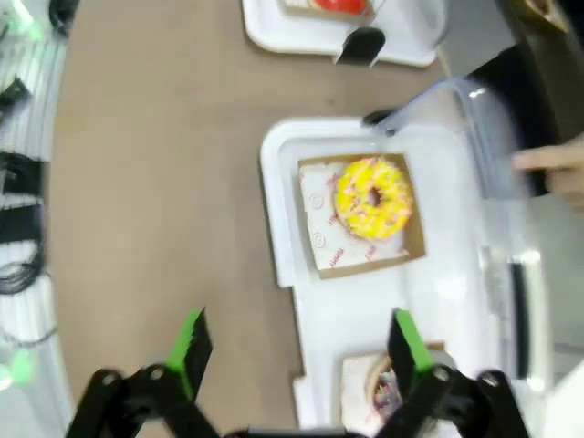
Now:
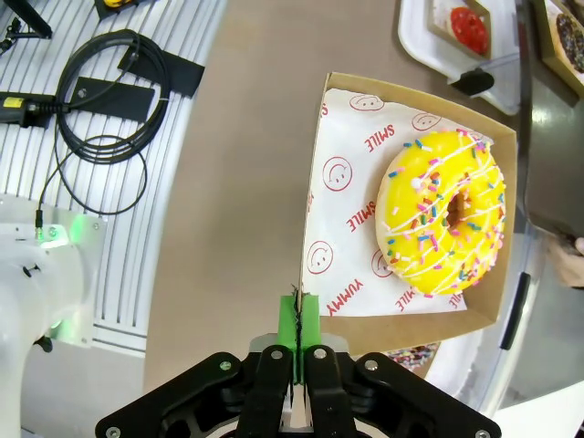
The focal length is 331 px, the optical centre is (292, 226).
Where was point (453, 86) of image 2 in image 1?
[342, 61]
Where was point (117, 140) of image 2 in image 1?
[17, 265]
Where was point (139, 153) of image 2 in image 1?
[43, 272]
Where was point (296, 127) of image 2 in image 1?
[156, 191]
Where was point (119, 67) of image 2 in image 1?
[4, 192]
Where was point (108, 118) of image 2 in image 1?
[8, 245]
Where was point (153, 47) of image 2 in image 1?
[24, 159]
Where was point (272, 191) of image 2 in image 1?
[154, 275]
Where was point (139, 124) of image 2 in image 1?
[34, 243]
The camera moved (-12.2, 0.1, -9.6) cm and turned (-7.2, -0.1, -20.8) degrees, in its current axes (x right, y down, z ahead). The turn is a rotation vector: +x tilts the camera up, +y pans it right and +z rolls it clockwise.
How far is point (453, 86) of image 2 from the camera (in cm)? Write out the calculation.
In image 1: (342, 61)
Lens distortion: too large to triangulate
Estimated depth ≈ 48.7 cm
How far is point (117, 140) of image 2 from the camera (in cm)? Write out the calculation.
In image 1: (17, 265)
Lens distortion: too large to triangulate
Estimated depth ≈ 48.6 cm
